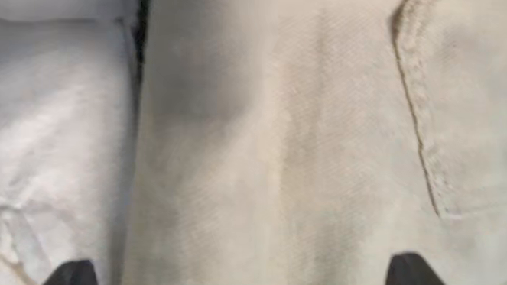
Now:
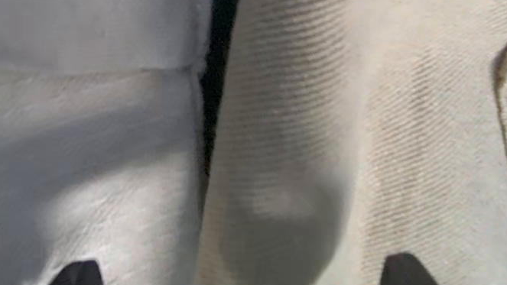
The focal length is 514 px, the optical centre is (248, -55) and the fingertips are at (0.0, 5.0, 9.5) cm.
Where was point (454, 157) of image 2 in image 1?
[354, 94]
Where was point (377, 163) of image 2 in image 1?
[286, 98]
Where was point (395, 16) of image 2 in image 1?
out of view
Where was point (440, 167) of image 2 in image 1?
[342, 102]
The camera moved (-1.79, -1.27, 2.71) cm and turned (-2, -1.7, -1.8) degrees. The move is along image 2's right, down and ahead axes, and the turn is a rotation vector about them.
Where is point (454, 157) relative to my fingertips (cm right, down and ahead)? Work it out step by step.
Same point in image 1: (354, 94)
Lens distortion: small
Corrected for the turn = (354, 94) rotated by (2, 1.7, 1.8) degrees = (364, 79)
Shift in x = 364 - 454 = -90 px
Pixels from centre = 364 - 248 = 116 px
Depth = (focal length × move right - pixels from centre × move ahead) / shift = (514 × (-1.79) - 116 × 2.71) / (-90) = (-920.06 - 314.36) / (-90) = -1234.42 / (-90) = 13.7 cm
Right of the camera ≈ 5.5 cm
Down from the camera ≈ 5.3 cm
From the fingertips = (right, down, depth) - fingertips = (5.5, 5.3, 13.7) - (0.0, 5.0, 9.5) = (5.5, 0.3, 4.2) cm
Between the fingers? no
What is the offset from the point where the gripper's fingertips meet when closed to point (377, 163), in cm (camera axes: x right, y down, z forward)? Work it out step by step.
Same point in image 1: (286, 98)
Lens distortion: small
Corrected for the turn = (286, 98) rotated by (2, 1.7, 1.8) degrees = (296, 80)
Shift in y = 80 - 163 = -83 px
Pixels from centre = 80 - (-55) = 135 px
Depth = (focal length × move down - pixels from centre × move ahead) / shift = (514 × (-1.27) - 135 × 2.71) / (-83) = (-652.78 - 365.85) / (-83) = -1018.63 / (-83) = 12.3 cm
Right of the camera ≈ 3.1 cm
Down from the camera ≈ 4.9 cm
From the fingertips = (right, down, depth) - fingertips = (3.1, 4.9, 12.3) - (0.0, 5.0, 9.5) = (3.1, -0.1, 2.8) cm
Between the fingers? no
